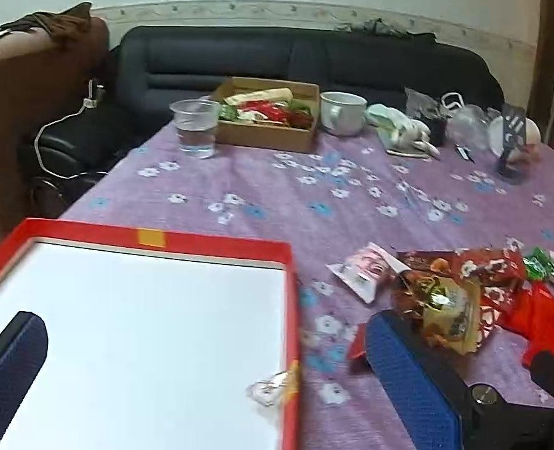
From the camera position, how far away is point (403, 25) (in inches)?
63.72

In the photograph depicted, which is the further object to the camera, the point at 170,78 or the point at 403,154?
the point at 170,78

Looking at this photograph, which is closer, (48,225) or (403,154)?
(48,225)

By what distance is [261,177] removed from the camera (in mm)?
509

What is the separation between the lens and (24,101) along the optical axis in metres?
1.14

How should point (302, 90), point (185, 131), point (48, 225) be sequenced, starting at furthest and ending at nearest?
point (302, 90) → point (185, 131) → point (48, 225)

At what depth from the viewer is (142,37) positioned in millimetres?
1540

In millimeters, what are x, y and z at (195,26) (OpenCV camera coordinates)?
(-378, -995, 1684)

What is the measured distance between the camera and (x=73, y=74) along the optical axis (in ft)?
4.57

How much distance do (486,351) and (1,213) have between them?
1.51 meters

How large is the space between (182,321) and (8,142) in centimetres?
128.4

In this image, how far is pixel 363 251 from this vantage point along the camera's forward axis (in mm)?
369

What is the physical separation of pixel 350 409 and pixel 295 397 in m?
0.06

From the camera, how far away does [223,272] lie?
333 mm

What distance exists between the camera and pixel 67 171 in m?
1.21

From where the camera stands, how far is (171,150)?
551 mm

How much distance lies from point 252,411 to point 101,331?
0.13 metres

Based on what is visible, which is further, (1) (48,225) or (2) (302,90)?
(2) (302,90)

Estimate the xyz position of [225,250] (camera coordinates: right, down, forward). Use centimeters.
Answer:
(-4.5, 2.3, 33.4)

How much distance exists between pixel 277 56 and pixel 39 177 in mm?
1106

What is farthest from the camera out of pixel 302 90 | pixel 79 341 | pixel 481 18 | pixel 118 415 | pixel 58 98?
pixel 481 18

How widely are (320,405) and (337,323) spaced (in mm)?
82

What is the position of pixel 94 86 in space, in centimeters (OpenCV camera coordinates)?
(-78.5, -61.4, 145.4)
